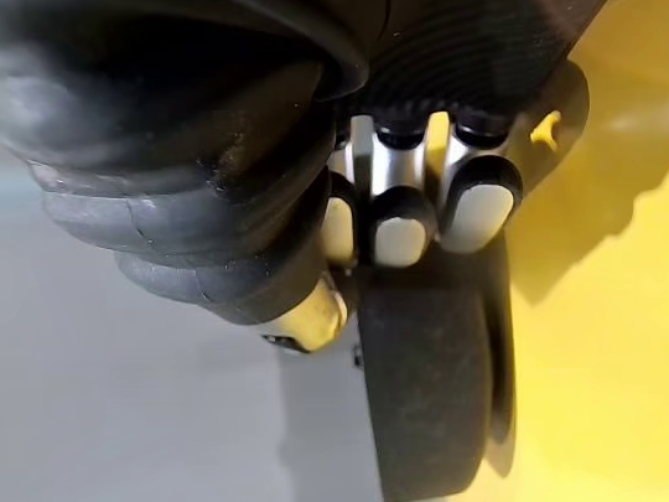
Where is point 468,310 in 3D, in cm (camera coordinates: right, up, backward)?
(5.6, -2.5, -15.5)

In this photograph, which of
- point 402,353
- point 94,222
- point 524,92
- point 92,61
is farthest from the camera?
point 402,353

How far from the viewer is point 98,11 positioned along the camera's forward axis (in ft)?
0.127

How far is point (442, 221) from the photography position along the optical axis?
13.2 cm

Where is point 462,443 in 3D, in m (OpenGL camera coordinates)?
(0.061, -0.092, -0.177)

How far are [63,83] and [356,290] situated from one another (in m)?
0.108

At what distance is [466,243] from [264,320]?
8.1 centimetres

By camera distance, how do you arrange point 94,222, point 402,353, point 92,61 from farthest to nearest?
point 402,353 → point 94,222 → point 92,61

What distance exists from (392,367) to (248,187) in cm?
11.4

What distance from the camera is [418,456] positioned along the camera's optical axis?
167mm

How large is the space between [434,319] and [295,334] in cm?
6.5

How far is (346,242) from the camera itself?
0.409 ft

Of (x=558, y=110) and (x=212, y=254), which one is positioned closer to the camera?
(x=212, y=254)

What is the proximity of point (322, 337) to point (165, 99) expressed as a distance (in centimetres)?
9.3

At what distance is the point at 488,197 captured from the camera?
121 mm

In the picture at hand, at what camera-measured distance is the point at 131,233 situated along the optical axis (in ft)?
0.212

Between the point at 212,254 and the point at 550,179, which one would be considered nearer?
the point at 212,254

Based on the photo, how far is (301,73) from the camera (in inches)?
2.51

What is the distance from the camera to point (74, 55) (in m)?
0.042

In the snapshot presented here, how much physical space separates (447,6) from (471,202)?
0.061 meters

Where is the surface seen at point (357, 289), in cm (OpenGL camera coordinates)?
(0.9, -1.4, -13.9)

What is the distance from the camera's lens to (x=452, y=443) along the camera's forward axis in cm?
17.4

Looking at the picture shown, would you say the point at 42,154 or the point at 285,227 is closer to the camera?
the point at 42,154
